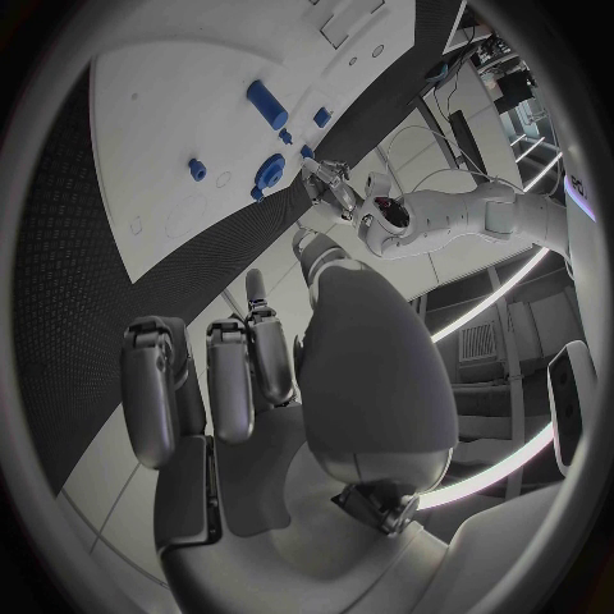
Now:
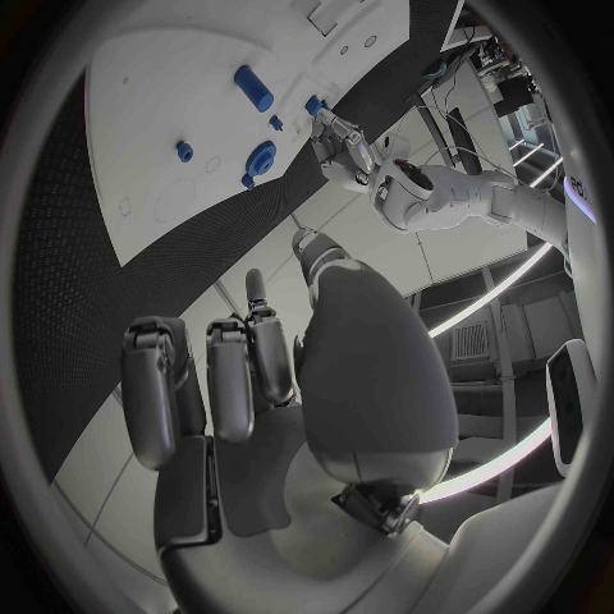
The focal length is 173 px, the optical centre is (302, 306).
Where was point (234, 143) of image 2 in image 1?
[244, 158]
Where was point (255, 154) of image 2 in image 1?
[264, 167]
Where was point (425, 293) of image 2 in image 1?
[431, 295]
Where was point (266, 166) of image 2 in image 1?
[275, 179]
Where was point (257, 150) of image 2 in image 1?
[267, 163]
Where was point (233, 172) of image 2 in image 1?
[243, 185]
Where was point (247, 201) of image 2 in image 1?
[255, 212]
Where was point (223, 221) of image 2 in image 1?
[231, 233]
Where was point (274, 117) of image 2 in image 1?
[283, 130]
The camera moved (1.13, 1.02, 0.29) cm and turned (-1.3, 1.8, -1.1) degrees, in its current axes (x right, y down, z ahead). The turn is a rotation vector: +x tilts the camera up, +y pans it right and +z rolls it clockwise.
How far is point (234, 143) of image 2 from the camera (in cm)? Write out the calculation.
Match in image 1: (244, 158)
Lens distortion: too large to triangulate
Depth by eye ≈ 18.2 cm
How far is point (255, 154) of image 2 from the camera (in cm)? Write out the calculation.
Match in image 1: (264, 167)
Lens distortion: too large to triangulate
Depth by eye ≈ 23.1 cm
